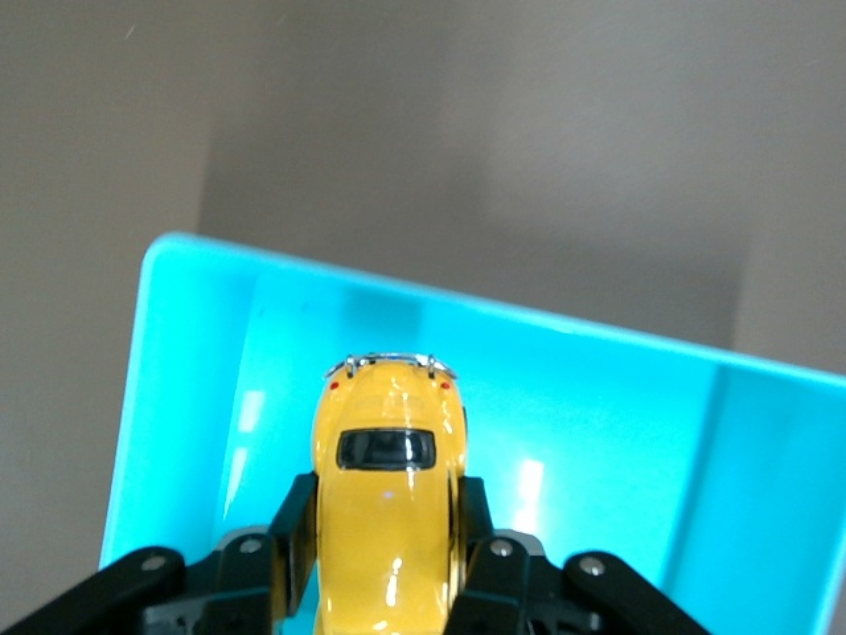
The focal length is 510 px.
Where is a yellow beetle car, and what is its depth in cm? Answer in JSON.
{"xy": [389, 449], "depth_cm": 13.8}
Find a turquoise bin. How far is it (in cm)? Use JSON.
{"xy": [689, 459], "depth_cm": 31.4}
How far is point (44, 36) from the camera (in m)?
0.320
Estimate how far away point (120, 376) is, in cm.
33.6
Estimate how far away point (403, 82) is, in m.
0.307
